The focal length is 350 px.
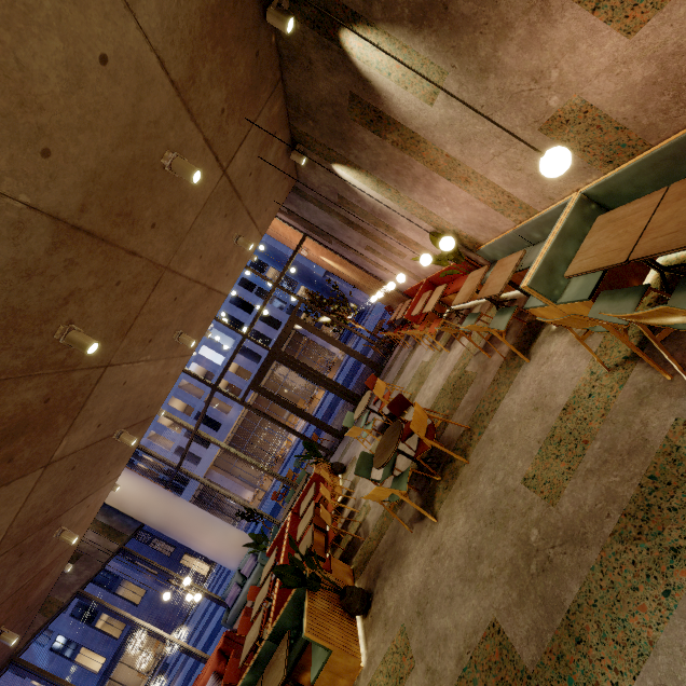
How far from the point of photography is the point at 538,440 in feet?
11.2

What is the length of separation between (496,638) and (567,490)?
4.19 ft

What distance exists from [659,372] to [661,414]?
1.22 feet

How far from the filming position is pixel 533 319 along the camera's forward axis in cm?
473

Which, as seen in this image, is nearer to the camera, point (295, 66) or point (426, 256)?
point (295, 66)

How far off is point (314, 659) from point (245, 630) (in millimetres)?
3618

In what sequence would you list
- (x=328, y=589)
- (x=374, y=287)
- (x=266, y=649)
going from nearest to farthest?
(x=328, y=589) < (x=266, y=649) < (x=374, y=287)

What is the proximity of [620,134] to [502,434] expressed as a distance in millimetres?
3067

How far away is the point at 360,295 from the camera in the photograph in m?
36.8

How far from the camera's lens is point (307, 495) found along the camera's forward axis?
807 centimetres

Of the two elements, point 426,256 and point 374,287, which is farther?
point 374,287

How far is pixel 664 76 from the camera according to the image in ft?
7.85

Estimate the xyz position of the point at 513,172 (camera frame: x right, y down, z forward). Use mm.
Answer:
(1968, -1972, 3976)

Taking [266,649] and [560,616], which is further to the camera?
[266,649]

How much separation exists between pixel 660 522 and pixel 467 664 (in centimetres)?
190

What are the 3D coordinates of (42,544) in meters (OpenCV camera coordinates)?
(-4.99, 3.33, 5.72)

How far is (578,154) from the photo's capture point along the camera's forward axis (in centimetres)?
332

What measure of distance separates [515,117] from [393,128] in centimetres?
160

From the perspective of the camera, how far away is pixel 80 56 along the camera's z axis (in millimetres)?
2196

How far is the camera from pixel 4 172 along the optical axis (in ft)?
7.08

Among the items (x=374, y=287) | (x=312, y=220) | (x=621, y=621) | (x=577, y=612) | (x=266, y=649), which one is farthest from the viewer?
(x=374, y=287)

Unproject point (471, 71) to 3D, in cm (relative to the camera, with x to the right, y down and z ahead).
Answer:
(117, -246, 313)

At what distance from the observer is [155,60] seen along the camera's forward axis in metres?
2.72
